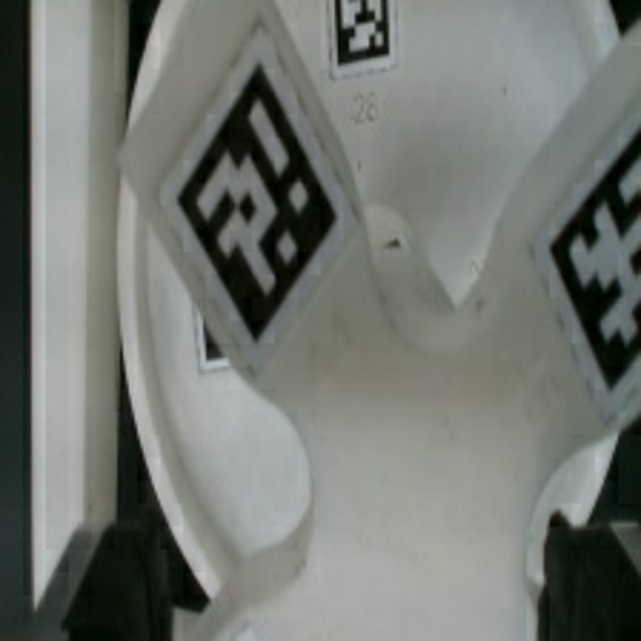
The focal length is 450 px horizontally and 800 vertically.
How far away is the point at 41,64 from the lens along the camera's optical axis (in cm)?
15.5

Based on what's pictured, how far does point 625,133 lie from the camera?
0.245 feet

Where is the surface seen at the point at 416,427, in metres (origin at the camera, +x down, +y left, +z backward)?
(0.012, -0.017, -0.082)

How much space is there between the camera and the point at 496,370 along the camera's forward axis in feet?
0.264

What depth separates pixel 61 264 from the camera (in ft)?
0.546

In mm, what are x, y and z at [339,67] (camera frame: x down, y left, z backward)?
(-54, -5, -176)

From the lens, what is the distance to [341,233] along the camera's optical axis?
78mm

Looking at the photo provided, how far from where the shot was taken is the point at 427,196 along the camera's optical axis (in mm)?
183

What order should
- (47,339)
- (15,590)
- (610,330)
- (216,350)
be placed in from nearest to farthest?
(610,330) < (47,339) < (216,350) < (15,590)

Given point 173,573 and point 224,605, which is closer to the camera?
point 224,605

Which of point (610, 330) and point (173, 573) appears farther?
point (173, 573)

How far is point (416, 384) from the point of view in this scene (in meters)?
0.081

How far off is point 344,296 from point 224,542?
5.76 inches

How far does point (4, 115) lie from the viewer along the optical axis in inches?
7.29

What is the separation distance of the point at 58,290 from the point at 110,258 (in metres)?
0.019

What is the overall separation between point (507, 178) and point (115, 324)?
162mm

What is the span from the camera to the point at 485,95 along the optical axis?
0.176 metres

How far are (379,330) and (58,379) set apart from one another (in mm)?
145

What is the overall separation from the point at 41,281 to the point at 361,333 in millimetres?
141

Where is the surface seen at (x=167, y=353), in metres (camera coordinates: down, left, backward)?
(0.009, 0.068, -0.194)

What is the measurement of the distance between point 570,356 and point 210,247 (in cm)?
6.4

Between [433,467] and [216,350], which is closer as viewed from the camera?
[433,467]

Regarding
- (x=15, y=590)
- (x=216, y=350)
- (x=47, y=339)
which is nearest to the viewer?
(x=47, y=339)
